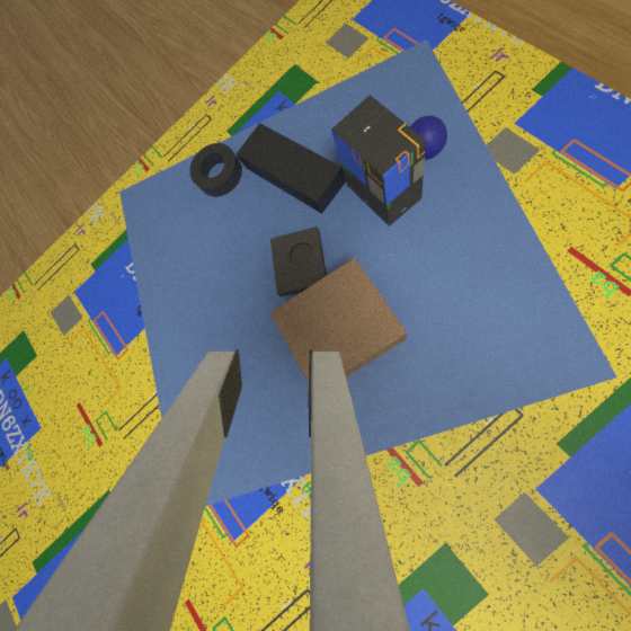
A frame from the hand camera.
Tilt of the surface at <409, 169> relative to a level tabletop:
90°
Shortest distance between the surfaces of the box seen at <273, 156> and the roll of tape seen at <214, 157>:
0.5 centimetres
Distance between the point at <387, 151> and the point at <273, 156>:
15.1 centimetres
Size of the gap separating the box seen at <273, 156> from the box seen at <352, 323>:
7.9 centimetres
